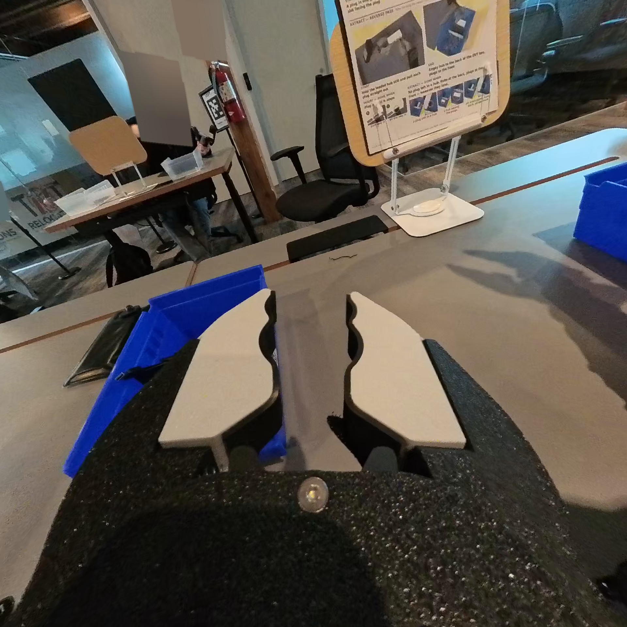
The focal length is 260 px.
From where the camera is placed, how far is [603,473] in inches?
9.13

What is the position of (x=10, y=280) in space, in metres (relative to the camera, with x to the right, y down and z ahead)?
(-2.749, -0.301, 2.388)

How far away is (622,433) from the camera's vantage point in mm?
249

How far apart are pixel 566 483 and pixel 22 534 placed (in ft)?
1.953

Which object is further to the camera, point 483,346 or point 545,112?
point 545,112

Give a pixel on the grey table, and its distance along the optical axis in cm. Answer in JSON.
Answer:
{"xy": [441, 322], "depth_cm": 39.6}

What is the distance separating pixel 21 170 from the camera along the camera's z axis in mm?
3276

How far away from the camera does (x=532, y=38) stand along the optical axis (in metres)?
2.535

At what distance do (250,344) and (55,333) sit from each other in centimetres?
86.4

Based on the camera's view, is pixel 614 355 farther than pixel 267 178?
No

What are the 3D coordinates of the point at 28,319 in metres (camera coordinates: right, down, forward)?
(-0.843, 0.018, 0.778)

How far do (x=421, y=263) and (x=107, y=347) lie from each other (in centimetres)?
65.3

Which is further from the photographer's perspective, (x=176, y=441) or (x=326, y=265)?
(x=326, y=265)

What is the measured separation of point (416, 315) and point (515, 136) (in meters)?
3.533

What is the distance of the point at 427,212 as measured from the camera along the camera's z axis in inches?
24.69

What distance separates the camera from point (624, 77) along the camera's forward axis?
8.883 ft

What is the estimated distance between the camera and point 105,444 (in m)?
0.060

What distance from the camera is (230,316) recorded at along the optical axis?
10.4 cm
